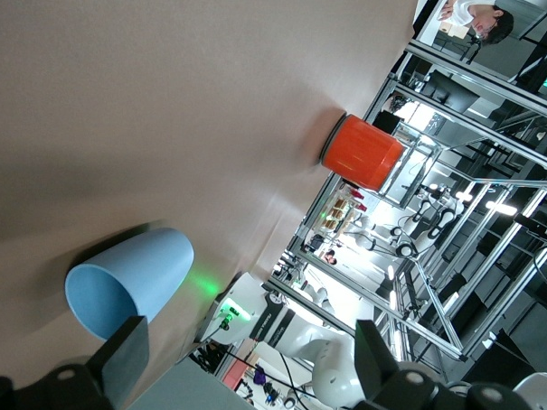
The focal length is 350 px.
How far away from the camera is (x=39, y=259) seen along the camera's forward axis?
9.99 inches

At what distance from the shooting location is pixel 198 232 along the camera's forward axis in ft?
1.69

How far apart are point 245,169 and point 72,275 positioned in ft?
1.00

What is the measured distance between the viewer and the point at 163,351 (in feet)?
2.29

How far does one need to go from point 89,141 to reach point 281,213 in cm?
83.2

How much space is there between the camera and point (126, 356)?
0.13 m

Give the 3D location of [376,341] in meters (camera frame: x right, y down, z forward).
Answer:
(0.038, 0.051, 0.129)

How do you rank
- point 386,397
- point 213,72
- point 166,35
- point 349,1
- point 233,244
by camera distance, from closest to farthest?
point 386,397, point 166,35, point 213,72, point 349,1, point 233,244

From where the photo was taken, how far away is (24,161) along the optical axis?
7.90 inches

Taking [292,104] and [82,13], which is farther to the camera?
[292,104]

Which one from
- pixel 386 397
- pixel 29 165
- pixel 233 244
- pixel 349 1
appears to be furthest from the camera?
pixel 233 244

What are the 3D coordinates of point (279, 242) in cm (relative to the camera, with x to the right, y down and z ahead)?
(2.4, 14.4, 134.6)

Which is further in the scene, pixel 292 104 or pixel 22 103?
pixel 292 104

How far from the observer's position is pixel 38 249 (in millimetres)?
247

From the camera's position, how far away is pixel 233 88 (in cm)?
37.4

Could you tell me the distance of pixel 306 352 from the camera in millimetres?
910

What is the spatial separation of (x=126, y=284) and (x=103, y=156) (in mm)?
101

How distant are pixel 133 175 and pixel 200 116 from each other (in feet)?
0.29

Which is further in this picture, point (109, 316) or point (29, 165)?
point (109, 316)

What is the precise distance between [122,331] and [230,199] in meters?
0.43

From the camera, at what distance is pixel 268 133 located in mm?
547

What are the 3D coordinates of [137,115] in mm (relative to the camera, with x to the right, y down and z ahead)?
(-102, -68, 264)

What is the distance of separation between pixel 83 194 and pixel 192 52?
139 mm
